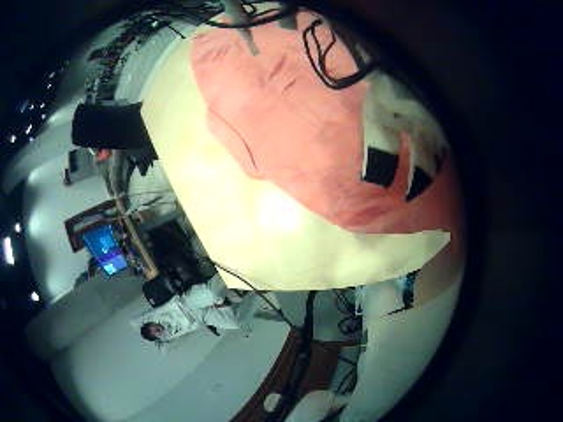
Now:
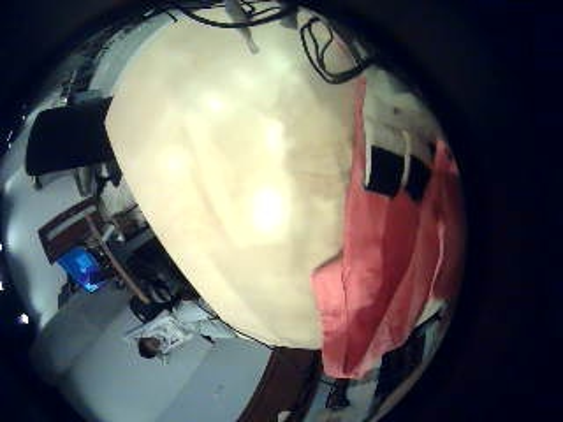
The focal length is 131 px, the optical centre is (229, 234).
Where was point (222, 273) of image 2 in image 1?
[202, 177]
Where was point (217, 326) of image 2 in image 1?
[223, 314]
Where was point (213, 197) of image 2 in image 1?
[195, 123]
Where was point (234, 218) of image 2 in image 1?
[203, 129]
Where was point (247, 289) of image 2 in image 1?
[217, 185]
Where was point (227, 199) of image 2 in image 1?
[200, 121]
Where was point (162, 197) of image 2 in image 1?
[173, 138]
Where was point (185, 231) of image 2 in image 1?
[182, 153]
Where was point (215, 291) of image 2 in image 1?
[200, 205]
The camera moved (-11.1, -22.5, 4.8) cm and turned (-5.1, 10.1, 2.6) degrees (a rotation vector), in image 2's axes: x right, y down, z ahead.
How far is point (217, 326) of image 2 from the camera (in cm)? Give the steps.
Match in image 1: (223, 314)
Lens distortion: too large to triangulate
Depth by eye ≈ 105.5 cm
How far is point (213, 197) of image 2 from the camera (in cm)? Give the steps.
Match in image 1: (195, 123)
Lens distortion: too large to triangulate
Depth by eye ≈ 14.9 cm
